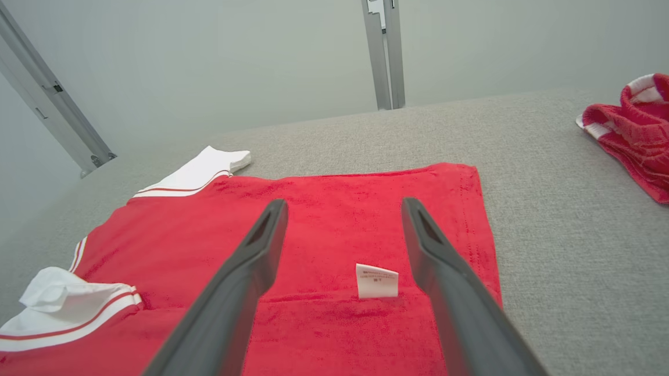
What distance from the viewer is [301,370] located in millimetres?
179

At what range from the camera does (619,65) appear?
60.6cm

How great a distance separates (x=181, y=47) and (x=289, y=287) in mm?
781

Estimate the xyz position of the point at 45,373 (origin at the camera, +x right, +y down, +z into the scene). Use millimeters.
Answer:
(-234, 151, 216)

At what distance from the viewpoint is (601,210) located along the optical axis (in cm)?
21.9

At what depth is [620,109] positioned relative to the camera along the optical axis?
26.5 centimetres

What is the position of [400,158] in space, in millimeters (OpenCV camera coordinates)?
(76, -34, 328)

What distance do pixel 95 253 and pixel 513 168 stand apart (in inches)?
17.88

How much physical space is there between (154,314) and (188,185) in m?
0.19

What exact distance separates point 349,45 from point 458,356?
0.72 m

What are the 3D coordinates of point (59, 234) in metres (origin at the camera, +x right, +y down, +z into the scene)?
(-0.385, 0.065, 0.385)

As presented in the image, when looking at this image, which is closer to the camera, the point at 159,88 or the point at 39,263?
the point at 39,263

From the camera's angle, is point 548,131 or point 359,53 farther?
point 359,53

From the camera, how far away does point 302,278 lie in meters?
0.23

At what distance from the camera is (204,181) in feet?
1.22

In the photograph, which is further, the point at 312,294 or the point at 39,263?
the point at 39,263

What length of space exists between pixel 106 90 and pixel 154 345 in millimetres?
956

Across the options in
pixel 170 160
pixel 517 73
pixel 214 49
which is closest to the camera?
pixel 170 160

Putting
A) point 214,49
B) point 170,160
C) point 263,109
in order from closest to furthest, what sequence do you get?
point 170,160
point 214,49
point 263,109

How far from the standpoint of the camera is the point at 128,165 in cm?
52.2

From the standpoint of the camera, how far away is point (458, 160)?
0.30m

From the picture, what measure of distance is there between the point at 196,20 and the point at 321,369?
81.1 centimetres

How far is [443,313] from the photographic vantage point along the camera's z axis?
2.87 inches
